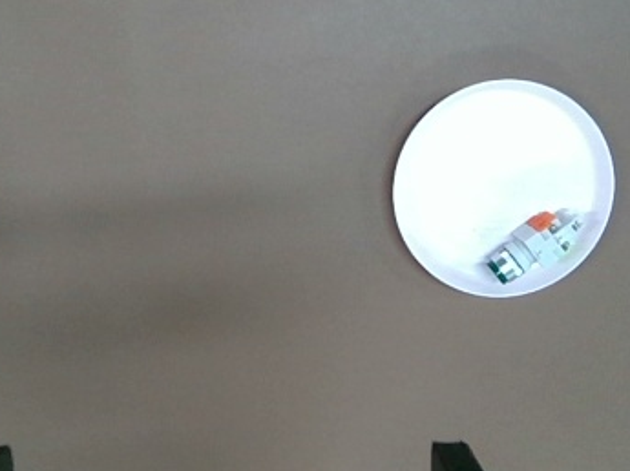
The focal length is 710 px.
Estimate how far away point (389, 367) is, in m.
0.637
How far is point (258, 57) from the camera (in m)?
0.596
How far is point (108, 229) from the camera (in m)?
0.625
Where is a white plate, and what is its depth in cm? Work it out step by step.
Location: (503, 152)
Edges: (393, 188), (614, 188)
Apparent span = 614 - 393 = 221 px
Real span ≈ 18.5 cm
Depth = focal length · real span / apparent span = 710 · 18.5 / 221 = 59.4 cm
